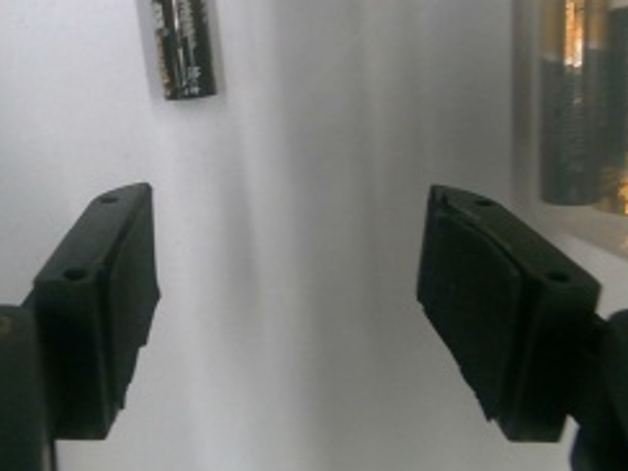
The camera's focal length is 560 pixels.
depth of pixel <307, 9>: 151mm
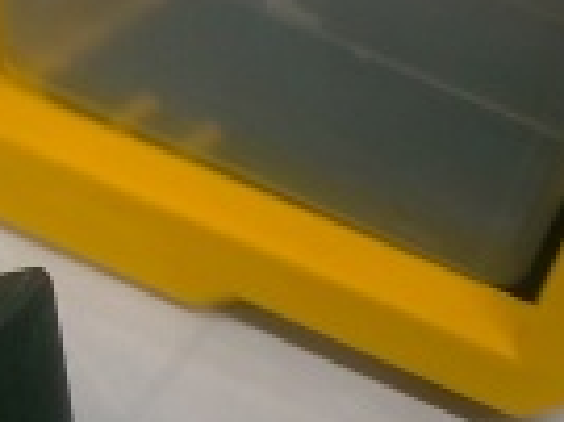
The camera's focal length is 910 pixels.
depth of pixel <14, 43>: 187mm
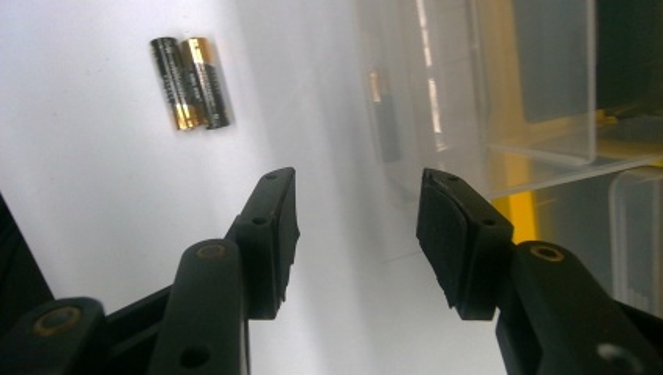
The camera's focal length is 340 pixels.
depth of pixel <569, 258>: 68mm
